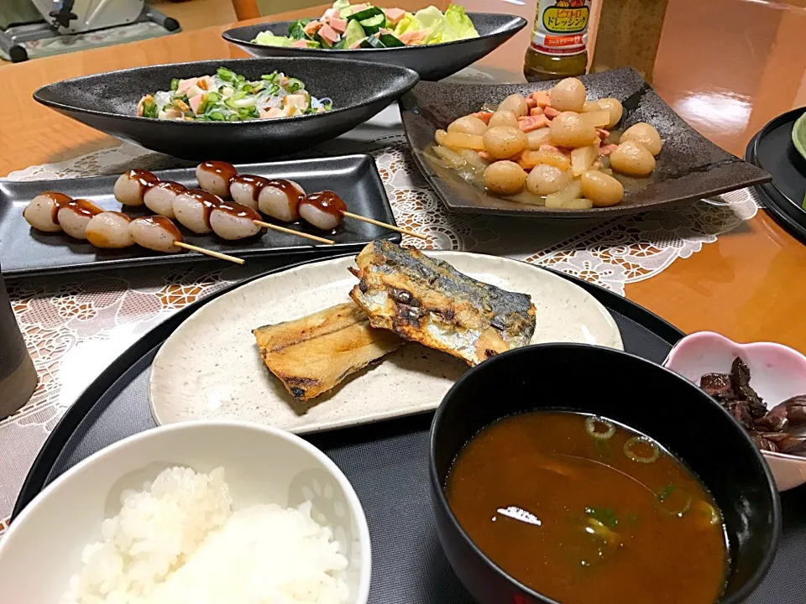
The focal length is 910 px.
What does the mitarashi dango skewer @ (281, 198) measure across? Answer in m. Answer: 0.029 m.
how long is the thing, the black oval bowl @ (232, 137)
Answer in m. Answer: 0.264 m.
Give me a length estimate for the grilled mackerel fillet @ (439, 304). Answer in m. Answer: 0.094 m.
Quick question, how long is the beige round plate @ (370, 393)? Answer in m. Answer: 0.224 m.
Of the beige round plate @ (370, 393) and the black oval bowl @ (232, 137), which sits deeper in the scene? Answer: The black oval bowl.
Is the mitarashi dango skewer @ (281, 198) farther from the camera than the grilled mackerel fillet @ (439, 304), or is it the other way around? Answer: The mitarashi dango skewer.
